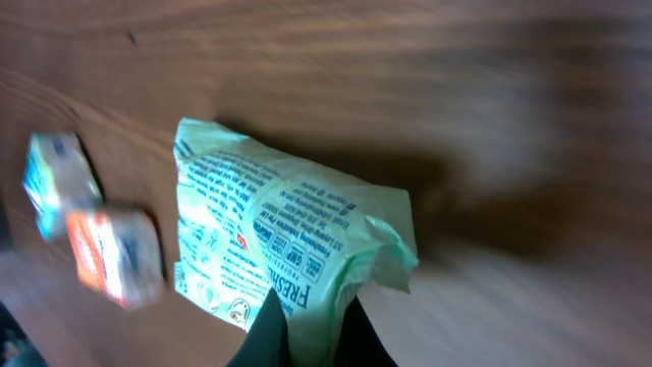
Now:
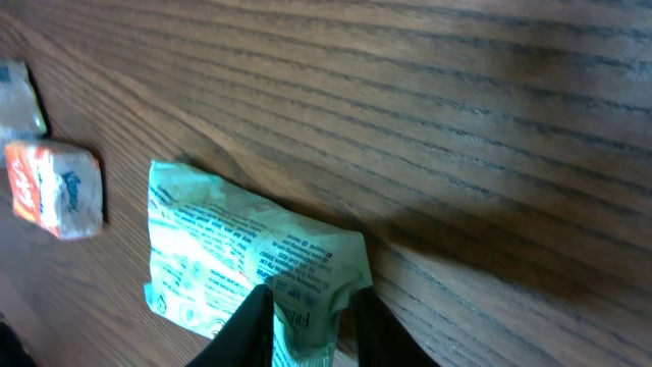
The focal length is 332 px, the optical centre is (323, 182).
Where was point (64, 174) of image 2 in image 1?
[123, 238]
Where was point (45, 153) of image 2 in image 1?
[103, 219]
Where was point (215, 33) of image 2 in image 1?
[260, 79]
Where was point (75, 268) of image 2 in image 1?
[139, 326]
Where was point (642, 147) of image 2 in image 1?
out of view
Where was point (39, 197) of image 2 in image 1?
[102, 264]
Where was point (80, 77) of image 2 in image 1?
[128, 140]
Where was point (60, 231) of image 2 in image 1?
[125, 295]
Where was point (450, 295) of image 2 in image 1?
[577, 338]
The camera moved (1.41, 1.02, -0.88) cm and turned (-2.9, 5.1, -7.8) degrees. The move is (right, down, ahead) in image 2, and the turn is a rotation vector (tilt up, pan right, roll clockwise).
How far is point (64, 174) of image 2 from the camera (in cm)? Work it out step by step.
Match in image 1: (123, 238)
Lens distortion: small
Corrected for the turn = (123, 238) rotated by (2.9, -5.1, 7.8) degrees = (77, 193)
Disparity in y = 193 - 174 = 19 px
Pixels from centre = 193 - 182 = 11 px
Depth = (focal length * move down - pixels from centre * move ahead) / disparity = (332 * 1.02 - 11 * (-0.88)) / 19 = (338.64 - (-9.68)) / 19 = 348.32 / 19 = 18.3 cm
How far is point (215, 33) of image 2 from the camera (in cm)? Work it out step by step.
Match in image 1: (260, 79)
Lens distortion: small
Corrected for the turn = (260, 79) rotated by (2.9, -5.1, 7.8) degrees = (244, 48)
Disparity in x = 244 - 215 = 29 px
Pixels from centre = 244 - 323 = -79 px
Depth = (focal length * move right - pixels from centre * move ahead) / disparity = (332 * 1.41 - (-79) * (-0.88)) / 29 = (468.12 - 69.52) / 29 = 398.6 / 29 = 13.7 cm
